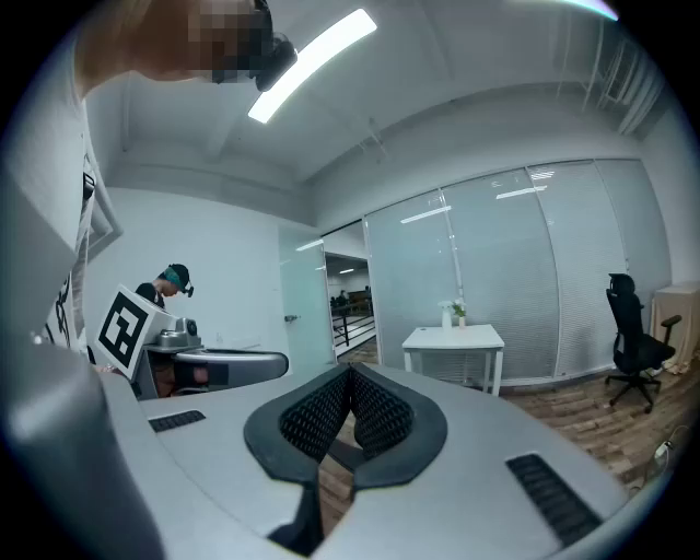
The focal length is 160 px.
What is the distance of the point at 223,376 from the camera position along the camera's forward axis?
0.10m

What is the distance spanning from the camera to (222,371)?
103mm

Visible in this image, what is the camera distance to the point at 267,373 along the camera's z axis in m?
0.12

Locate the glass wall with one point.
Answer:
[525, 273]
